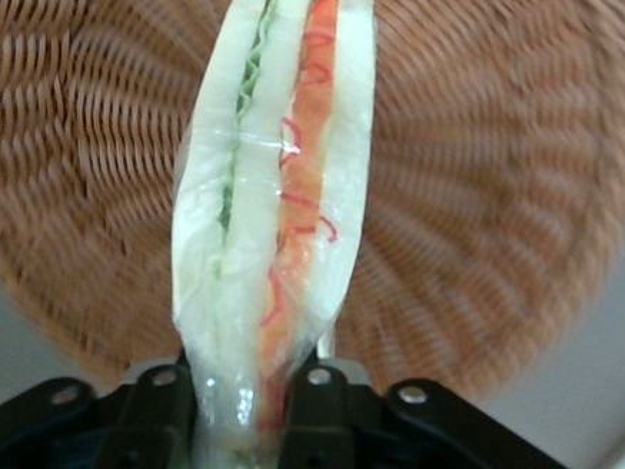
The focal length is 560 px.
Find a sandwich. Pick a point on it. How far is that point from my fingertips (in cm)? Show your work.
Where the fingertips would meet: pixel (258, 333), depth ≈ 16.3 cm
Sandwich: pixel (275, 183), depth ≈ 13.8 cm
Ahead = object depth − fingertip depth = 13.8 − 16.3 = -2.5 cm
Right of the fingertips ≈ 0.6 cm
Down from the fingertips ≈ -4.6 cm
Total distance = √(ahead² + right² + down²) = √((-2.5)² + 0.6² + (-4.6)²) = 5.3 cm
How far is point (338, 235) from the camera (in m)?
0.135
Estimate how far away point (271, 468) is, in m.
0.119
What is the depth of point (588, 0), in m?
0.200
